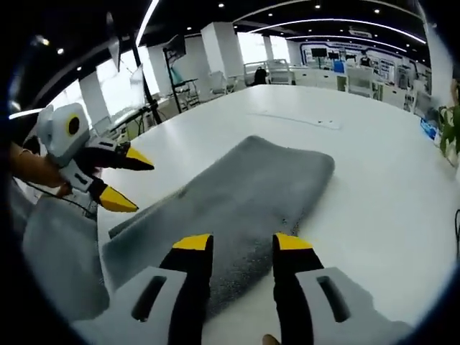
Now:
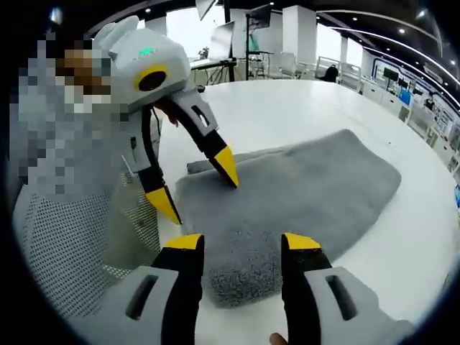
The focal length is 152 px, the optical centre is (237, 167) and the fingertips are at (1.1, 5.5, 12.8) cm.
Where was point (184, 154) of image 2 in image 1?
[104, 226]
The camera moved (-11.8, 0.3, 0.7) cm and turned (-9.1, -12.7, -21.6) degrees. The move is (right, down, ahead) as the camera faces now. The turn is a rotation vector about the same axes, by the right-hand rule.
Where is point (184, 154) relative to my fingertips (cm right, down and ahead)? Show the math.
Same point in image 1: (104, 226)
Lens distortion: too large to triangulate
Depth by eye ≈ 27.0 cm
Right of the camera ≈ -9.9 cm
Down from the camera ≈ -2.3 cm
From the fingertips = (right, down, depth) - fingertips = (-9.9, -2.3, 27.0) - (1.1, 5.5, 12.8) = (-11.0, -7.8, 14.2) cm
Between the fingers? no
